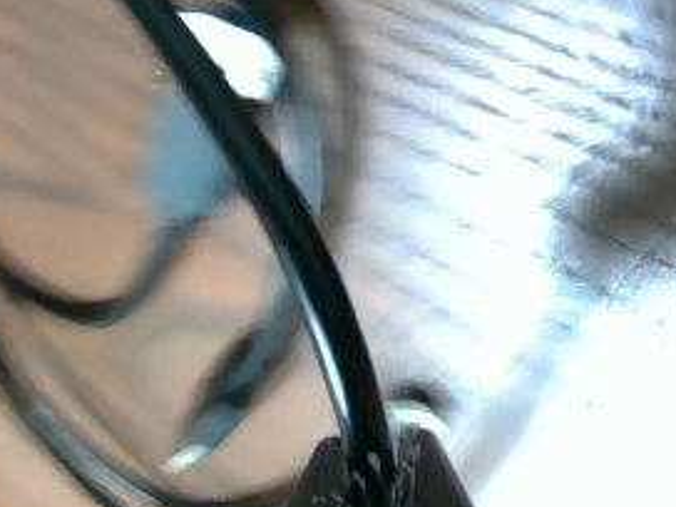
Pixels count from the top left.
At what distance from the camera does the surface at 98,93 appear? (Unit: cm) Roughly 15.0 cm.
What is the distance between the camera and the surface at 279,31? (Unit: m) Roughly 0.117 m.
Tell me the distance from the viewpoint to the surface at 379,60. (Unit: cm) Roughly 11.0 cm.
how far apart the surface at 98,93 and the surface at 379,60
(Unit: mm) Roughly 64 mm.
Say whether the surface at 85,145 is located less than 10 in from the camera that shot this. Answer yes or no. Yes.
